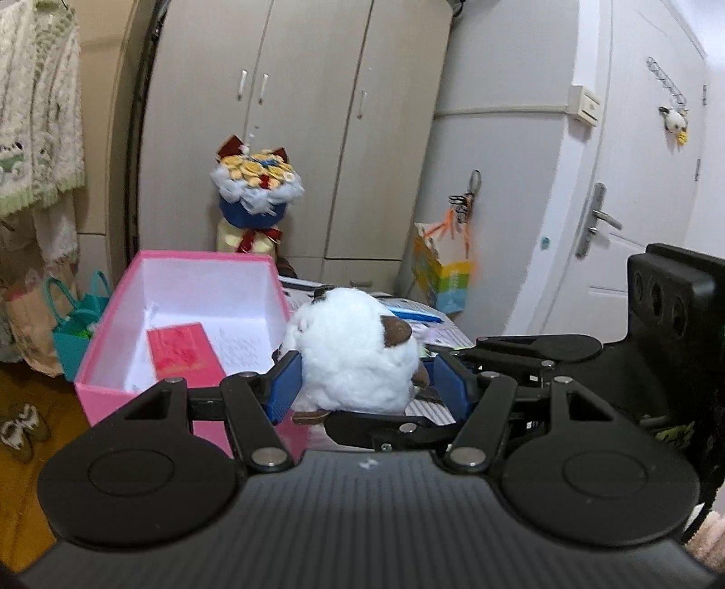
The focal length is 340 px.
Find which of the spot at <323, 227> and the spot at <293, 139> lies farther from the camera.
The spot at <323, 227>.

So how far away from us is the spot at <309, 246> in this picture (millimeters)?
1269mm.

How far back from the lens is the spot at <451, 34> (millimeters)?
1133mm.

between the spot at <502, 294> and the spot at <424, 72> which is further from camera
The spot at <424, 72>.

How far does the camera sit from the spot at <272, 438> (millimeters)?
65mm.

The spot at <293, 139> and the spot at <502, 294>: distance (millimeters)?
839mm.

So how far is the spot at <272, 438> from the spot at <451, 34> (millimeters)?
1568mm.

